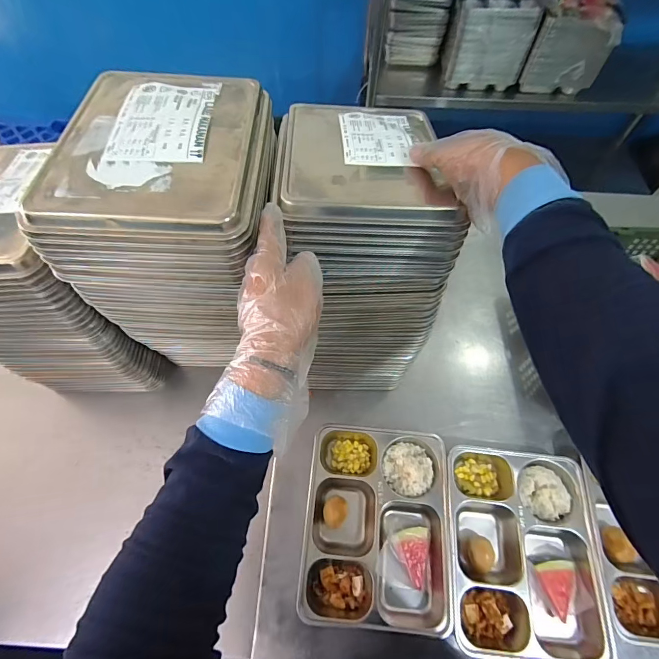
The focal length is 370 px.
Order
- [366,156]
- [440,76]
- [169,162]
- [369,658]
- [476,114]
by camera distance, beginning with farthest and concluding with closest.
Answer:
[476,114] > [440,76] > [369,658] > [366,156] > [169,162]

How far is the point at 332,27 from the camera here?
1.798 metres

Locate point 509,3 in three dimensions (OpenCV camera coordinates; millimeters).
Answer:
(630, -1141, 1308)

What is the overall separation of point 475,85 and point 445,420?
1412mm

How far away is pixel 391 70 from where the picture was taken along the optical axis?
1577 millimetres

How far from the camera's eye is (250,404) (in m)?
0.280

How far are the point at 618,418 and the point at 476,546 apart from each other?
455 mm

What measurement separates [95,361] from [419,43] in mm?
1671

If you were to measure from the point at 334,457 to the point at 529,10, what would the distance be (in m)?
1.580

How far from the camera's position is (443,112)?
177.6 centimetres

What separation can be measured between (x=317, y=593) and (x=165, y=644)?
390 millimetres

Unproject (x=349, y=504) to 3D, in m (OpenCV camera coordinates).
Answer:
(0.034, 0.296, 0.632)

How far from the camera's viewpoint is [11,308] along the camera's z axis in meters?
0.518

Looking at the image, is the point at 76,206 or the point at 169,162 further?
the point at 169,162

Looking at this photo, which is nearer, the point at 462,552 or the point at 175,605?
the point at 175,605

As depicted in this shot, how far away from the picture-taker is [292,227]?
40.0 centimetres

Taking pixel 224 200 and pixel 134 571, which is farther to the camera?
pixel 224 200

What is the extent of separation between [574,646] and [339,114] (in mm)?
846

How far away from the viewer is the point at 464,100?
155.1cm

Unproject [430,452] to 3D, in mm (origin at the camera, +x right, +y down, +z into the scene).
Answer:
(174, 212, 644)

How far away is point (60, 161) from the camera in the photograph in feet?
1.266

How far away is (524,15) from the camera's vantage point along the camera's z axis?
1267 millimetres

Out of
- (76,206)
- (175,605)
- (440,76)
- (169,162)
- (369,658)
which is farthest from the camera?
(440,76)
